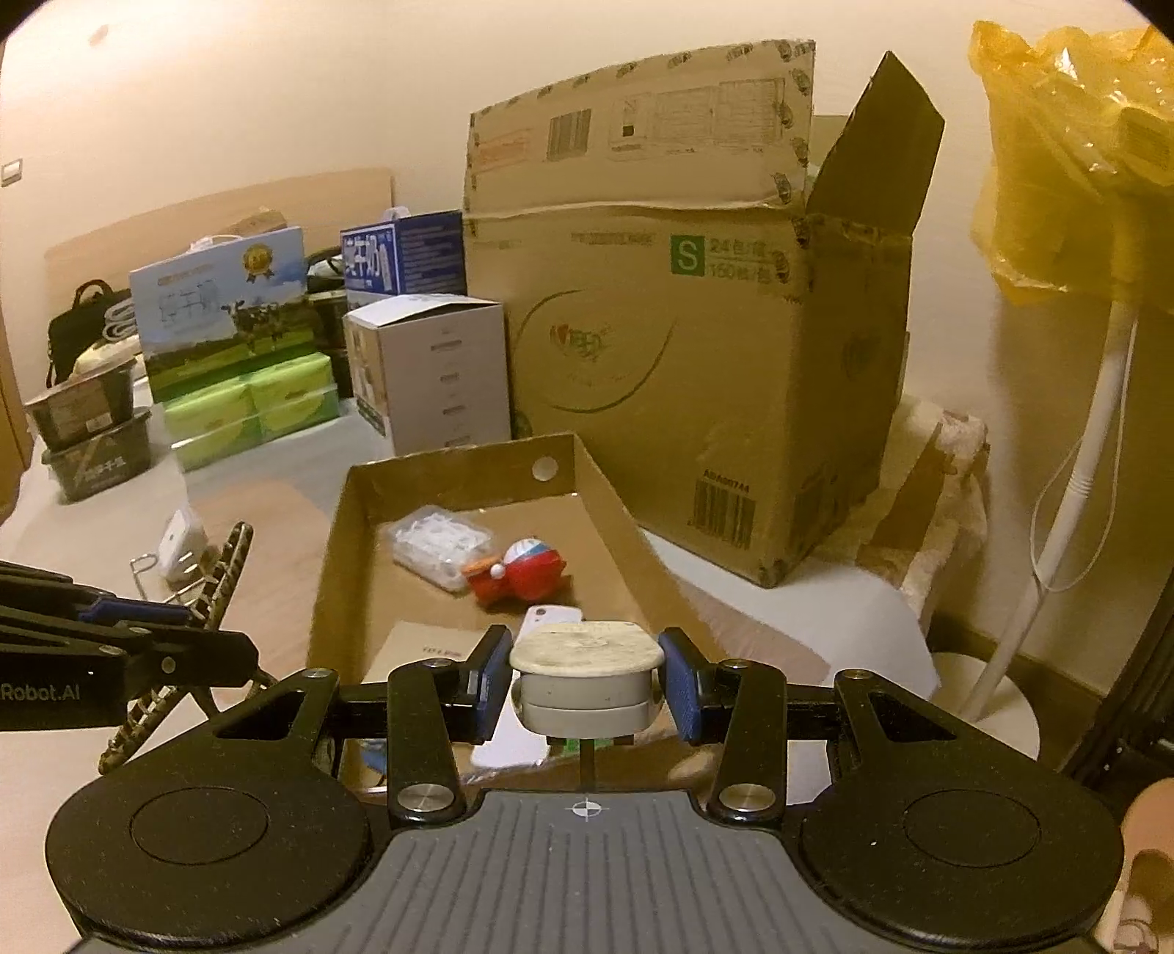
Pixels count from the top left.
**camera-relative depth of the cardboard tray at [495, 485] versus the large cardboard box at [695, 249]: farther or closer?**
farther

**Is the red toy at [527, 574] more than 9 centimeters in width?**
no

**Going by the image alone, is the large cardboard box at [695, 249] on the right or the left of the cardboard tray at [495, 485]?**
right

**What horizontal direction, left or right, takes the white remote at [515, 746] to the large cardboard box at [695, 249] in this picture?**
right

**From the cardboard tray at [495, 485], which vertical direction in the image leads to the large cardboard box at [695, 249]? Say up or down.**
up

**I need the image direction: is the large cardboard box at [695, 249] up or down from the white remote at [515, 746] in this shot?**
up

